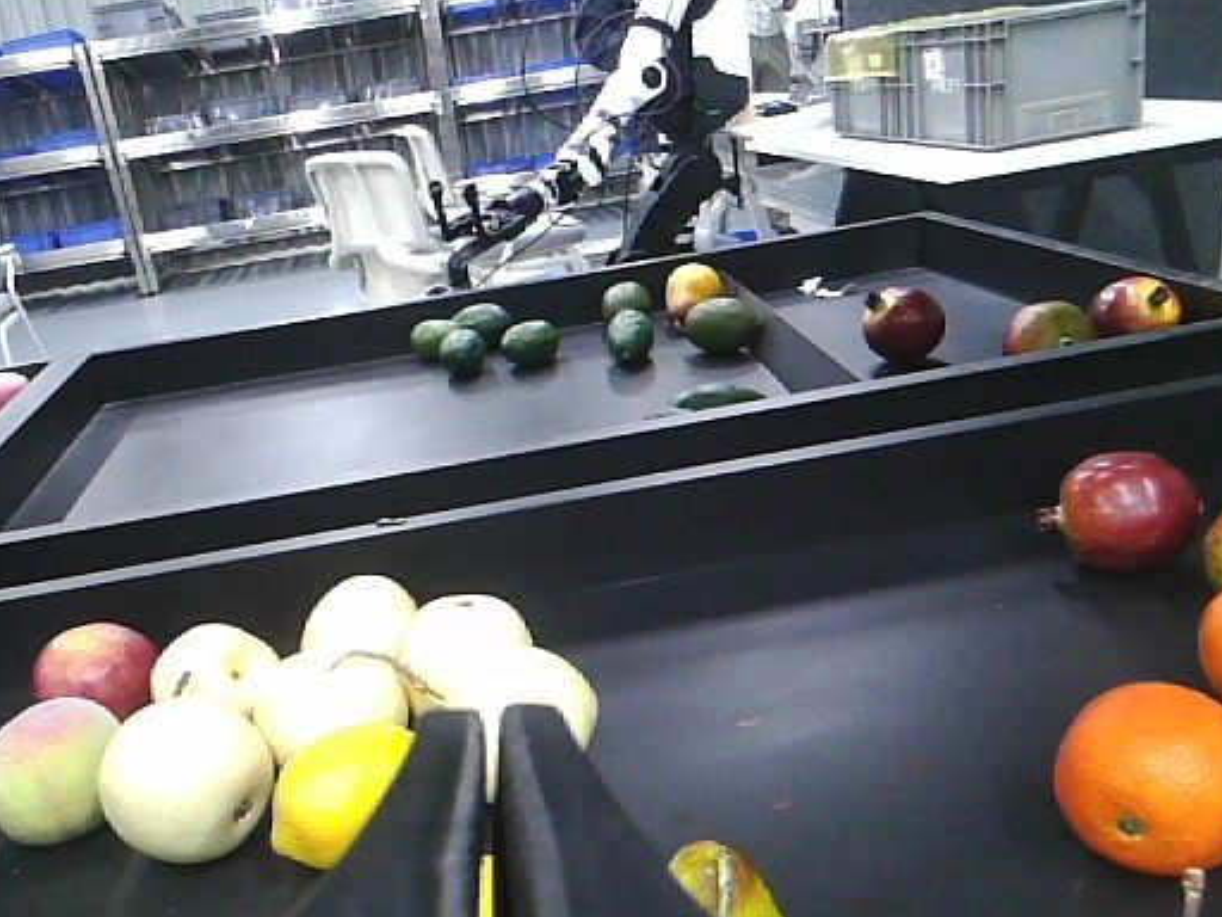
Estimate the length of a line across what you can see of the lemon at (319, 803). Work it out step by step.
Physical size ≈ 7.6 cm
Endpoints: (288, 856), (369, 721)
Size in pixels = √((369 - 288)² + (856 - 721)²) = 157 px
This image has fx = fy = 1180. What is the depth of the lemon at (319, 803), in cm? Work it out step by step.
Depth = focal length × physical size / size in pixels = 1180 × 7.6 / 157 = 57.1 cm
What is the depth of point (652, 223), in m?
2.545
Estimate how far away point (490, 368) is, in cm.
148.8
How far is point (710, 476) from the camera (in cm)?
83.7
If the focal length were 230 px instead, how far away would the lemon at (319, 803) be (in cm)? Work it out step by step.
Depth = focal length × physical size / size in pixels = 230 × 7.6 / 157 = 11.1 cm
